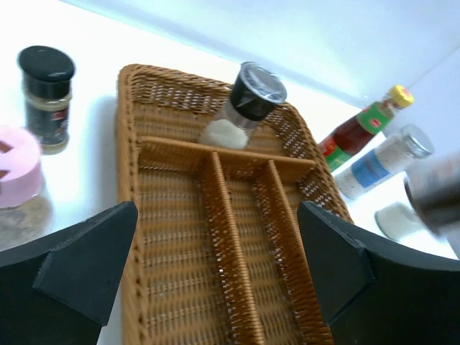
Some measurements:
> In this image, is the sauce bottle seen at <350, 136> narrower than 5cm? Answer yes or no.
Yes
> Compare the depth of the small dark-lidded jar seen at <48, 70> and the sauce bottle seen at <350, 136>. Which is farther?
That's the sauce bottle.
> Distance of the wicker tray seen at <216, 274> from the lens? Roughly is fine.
The depth is 30cm.
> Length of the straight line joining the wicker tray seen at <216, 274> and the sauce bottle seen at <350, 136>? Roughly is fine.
28cm or so.
